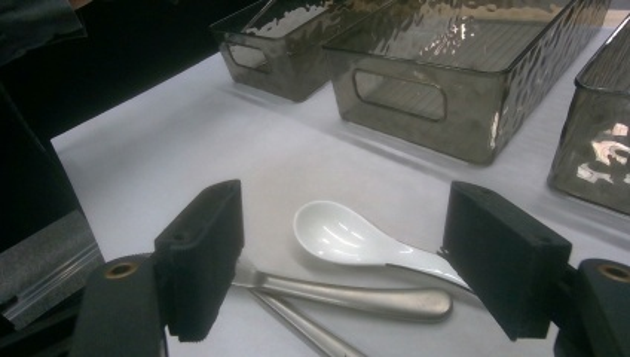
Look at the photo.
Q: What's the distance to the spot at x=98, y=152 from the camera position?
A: 406 mm
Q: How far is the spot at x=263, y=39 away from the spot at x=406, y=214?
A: 235 mm
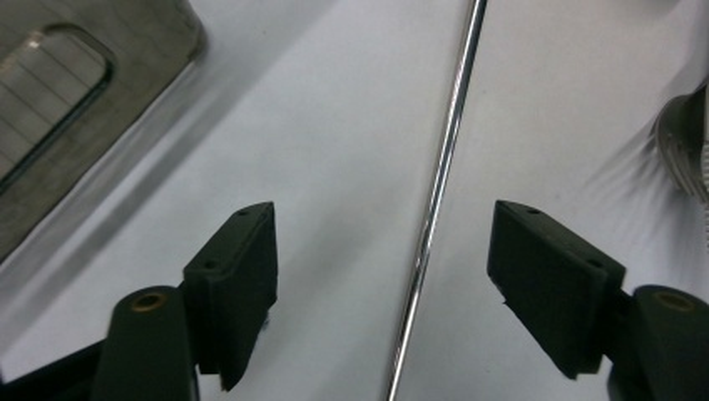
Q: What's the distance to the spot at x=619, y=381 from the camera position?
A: 63 mm
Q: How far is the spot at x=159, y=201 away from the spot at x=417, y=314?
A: 117 mm
